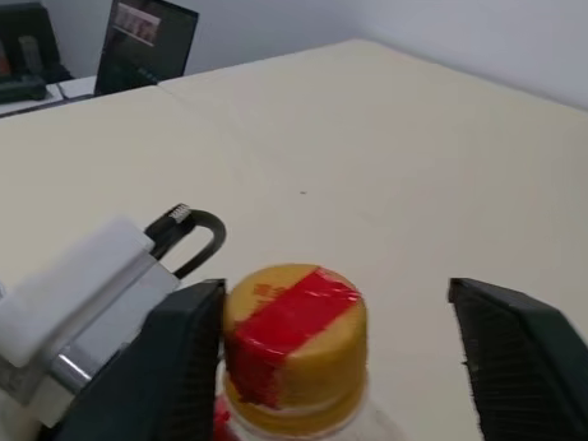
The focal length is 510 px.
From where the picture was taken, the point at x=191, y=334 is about 0.08 m away.
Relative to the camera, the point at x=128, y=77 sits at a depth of 0.98 m.
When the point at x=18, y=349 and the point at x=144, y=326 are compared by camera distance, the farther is the point at x=18, y=349.
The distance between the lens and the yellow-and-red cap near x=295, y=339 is 0.09 m.
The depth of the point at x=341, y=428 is 0.10 m.
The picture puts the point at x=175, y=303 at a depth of 0.09 m.
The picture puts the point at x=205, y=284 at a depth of 0.10 m.
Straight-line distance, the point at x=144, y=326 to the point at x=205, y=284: 0.02 m.
